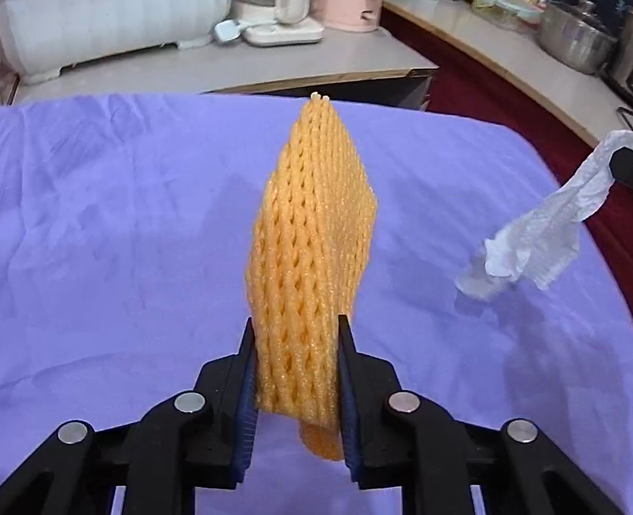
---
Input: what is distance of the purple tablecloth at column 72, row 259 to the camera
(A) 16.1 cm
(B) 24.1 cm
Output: B
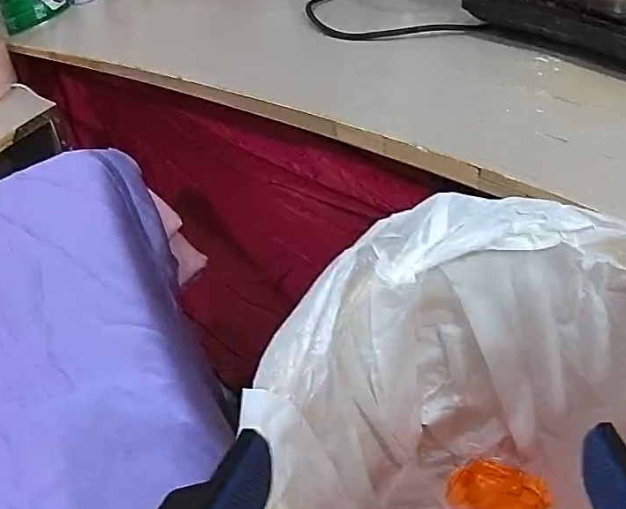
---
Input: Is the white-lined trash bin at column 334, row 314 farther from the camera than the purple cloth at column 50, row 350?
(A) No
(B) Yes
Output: A
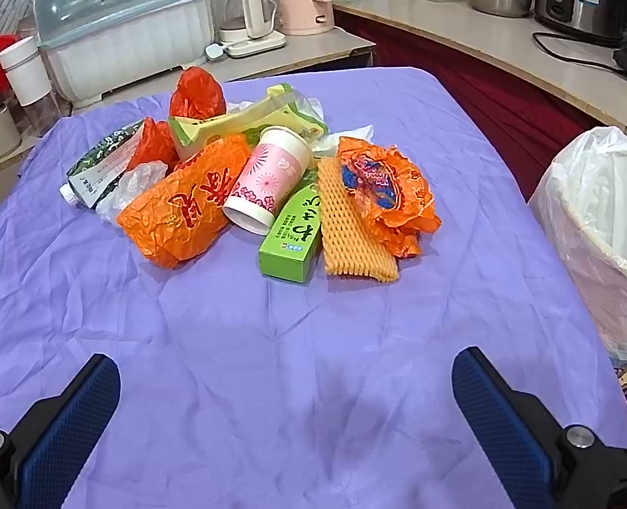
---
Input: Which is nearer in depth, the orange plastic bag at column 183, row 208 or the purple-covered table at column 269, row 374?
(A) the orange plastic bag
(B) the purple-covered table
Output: B
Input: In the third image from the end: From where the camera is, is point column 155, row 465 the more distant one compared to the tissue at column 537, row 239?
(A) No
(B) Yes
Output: A
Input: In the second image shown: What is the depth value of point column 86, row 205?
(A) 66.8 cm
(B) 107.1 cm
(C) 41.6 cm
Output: C
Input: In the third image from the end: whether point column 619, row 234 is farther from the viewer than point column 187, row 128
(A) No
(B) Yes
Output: B
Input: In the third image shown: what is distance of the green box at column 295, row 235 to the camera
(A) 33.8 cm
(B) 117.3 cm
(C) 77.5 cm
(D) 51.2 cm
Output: A
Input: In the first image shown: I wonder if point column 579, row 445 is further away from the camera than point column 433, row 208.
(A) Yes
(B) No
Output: B
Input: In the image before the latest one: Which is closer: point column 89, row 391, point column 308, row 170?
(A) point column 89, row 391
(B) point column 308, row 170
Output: A
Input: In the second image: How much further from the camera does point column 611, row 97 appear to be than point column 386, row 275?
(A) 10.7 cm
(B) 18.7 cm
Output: A
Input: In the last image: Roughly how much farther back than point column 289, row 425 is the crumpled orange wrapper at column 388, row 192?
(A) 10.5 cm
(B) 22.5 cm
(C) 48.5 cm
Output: A
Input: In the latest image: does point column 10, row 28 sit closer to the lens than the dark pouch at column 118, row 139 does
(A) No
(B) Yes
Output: A
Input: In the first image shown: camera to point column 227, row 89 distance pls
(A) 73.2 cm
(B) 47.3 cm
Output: B
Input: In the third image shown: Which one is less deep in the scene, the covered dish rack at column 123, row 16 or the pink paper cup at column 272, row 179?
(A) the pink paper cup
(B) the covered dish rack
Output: A
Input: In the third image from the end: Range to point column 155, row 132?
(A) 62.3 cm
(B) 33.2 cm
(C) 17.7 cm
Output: B
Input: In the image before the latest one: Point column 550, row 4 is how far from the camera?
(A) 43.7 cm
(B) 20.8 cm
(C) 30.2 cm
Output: A
